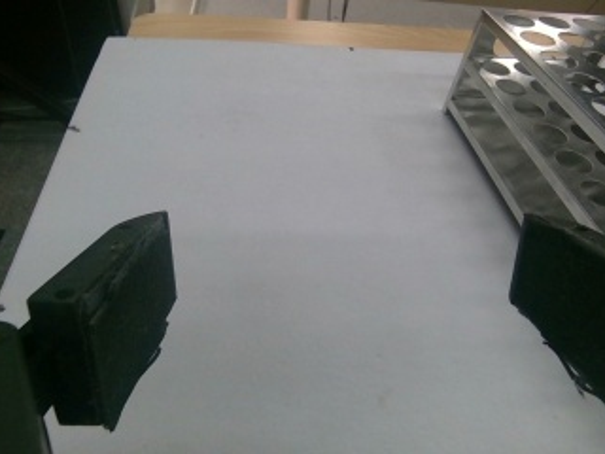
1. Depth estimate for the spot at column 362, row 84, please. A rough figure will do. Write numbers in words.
Thirty-two centimetres
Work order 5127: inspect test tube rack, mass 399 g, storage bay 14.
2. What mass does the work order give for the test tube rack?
399 g
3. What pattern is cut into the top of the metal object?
Rows of round holes
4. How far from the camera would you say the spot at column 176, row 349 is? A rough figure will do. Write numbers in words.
Sixteen centimetres
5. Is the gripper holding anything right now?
No, its jaws are open with nothing between them.
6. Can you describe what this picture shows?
Two dark gripper jaws are open over a mostly bare white surface, with a shiny metal rack full of round holes at the upper right.
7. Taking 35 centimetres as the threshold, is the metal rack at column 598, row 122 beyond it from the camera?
No
